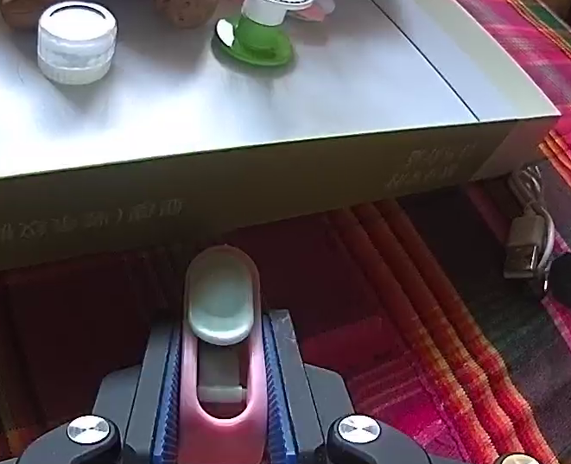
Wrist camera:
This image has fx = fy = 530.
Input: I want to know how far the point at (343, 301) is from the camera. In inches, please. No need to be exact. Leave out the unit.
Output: 6
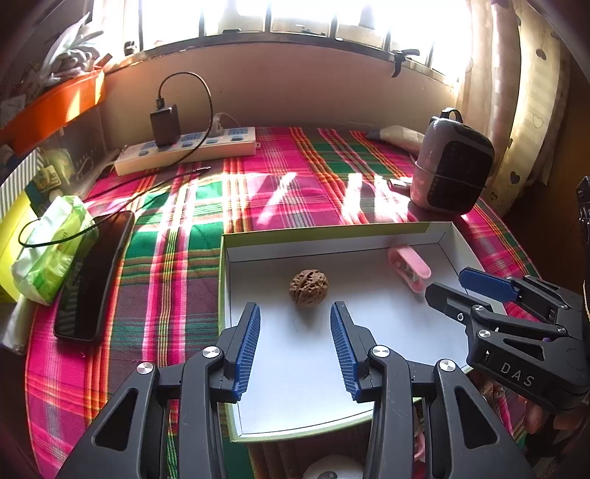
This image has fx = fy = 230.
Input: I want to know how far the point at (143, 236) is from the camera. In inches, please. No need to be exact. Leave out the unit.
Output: 8
